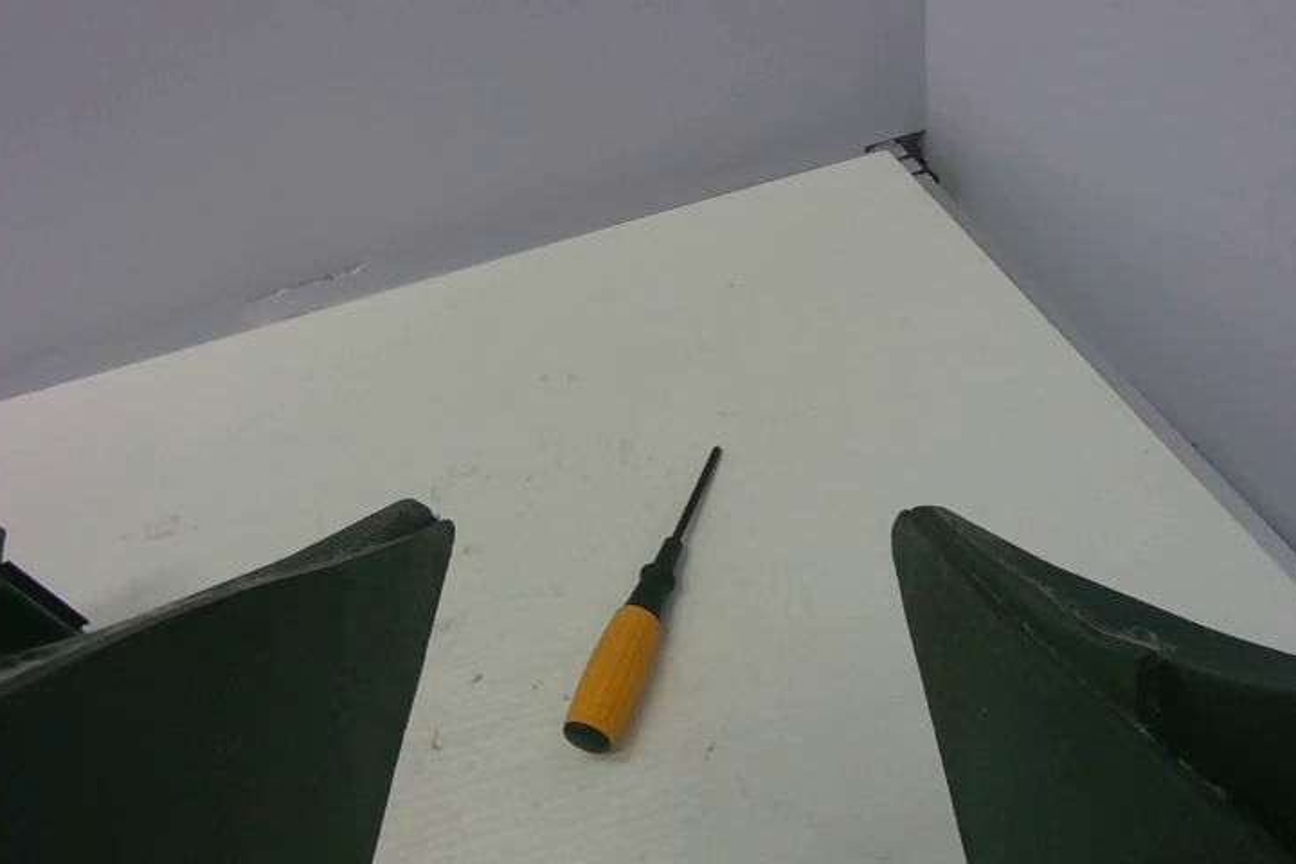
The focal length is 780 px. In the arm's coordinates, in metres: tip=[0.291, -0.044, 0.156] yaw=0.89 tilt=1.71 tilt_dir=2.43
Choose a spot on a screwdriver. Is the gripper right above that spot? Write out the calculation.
Screwdriver: at (645, 605)
Where the gripper would land: (776, 838)
Gap right in the picture ~ -0.044 m
Gap up in the picture ~ 0.089 m
Picture right, in the arm's axes = (cos(yaw), sin(yaw)) = (cos(0.89), sin(0.89)) = (0.629, 0.777)
Picture up, in the arm's axes = (-sin(yaw), cos(yaw)) = (-0.777, 0.629)
Move = gap right * picture right + gap up * picture up = -0.044 * (0.629, 0.777) + 0.089 * (-0.777, 0.629) = (-0.097, 0.022) m
Target = tip + move = (0.291, -0.044) + (-0.097, 0.022) = (0.194, -0.022) m
Length of the move = sqrt((-0.097)**2 + 0.022**2) = 0.099 m
Lined up (within 0.02 m)? 0.099 >= 0.02, so no
